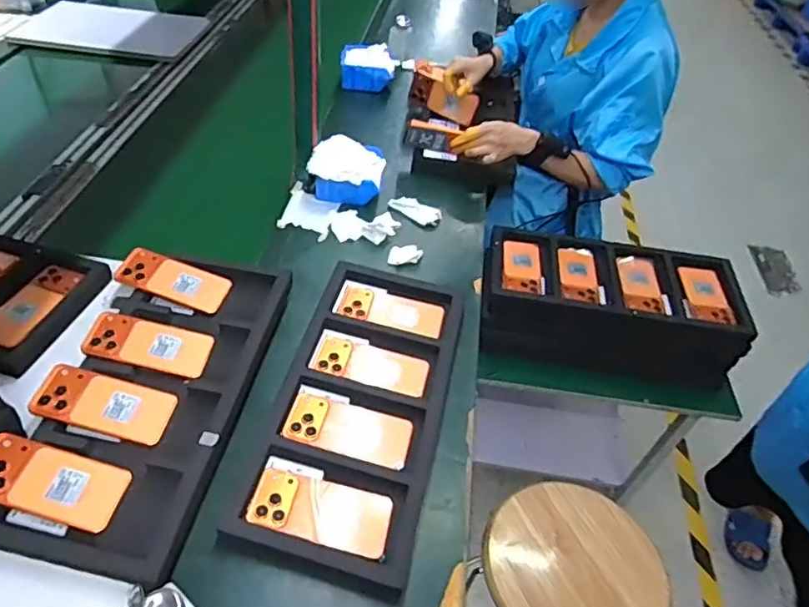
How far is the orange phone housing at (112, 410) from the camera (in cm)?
74.2
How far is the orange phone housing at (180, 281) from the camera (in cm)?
91.4
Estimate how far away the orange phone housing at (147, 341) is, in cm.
81.9
